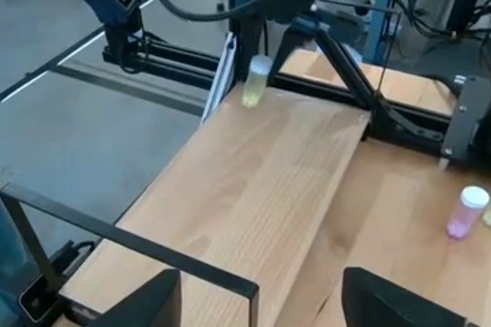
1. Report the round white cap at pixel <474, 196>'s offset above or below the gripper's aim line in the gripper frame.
down by 8.7 cm
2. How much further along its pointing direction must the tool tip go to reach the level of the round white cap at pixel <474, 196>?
approximately 33.8 cm
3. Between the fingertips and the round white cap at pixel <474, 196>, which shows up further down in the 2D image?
the fingertips
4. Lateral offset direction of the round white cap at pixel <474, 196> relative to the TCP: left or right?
right
